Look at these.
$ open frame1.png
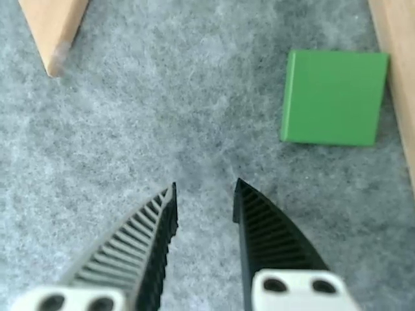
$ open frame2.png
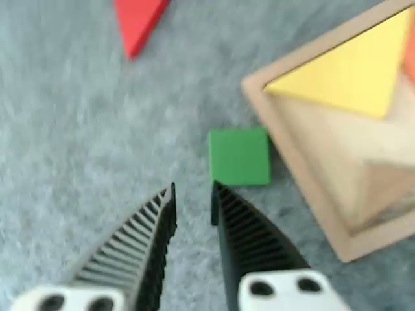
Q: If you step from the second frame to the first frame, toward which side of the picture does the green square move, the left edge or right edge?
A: right edge
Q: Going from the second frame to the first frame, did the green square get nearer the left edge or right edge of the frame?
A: right edge
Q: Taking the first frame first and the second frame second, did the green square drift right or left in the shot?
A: left
